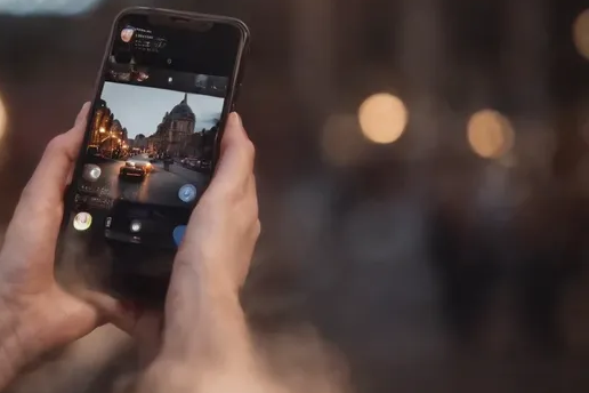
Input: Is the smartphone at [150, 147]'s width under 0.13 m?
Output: yes
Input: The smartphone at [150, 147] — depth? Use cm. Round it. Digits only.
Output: 49
